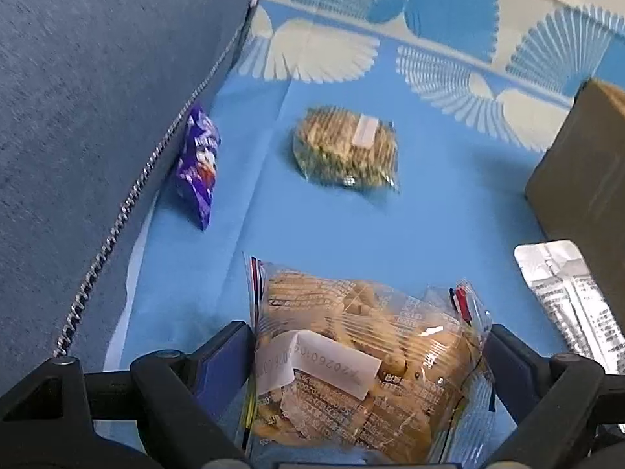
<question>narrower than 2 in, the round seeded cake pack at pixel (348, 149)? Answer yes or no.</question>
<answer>No.</answer>
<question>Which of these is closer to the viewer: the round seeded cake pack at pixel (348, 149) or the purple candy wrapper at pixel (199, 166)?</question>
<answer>The nearer to the camera, of the round seeded cake pack at pixel (348, 149) and the purple candy wrapper at pixel (199, 166), is the purple candy wrapper.</answer>
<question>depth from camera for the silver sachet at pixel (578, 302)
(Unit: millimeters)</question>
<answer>The range from the camera to the silver sachet at pixel (578, 302) is 189 mm.</answer>
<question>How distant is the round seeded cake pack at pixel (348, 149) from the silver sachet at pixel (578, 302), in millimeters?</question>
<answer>The real-world distance between the silver sachet at pixel (578, 302) and the round seeded cake pack at pixel (348, 149) is approximately 213 mm.</answer>
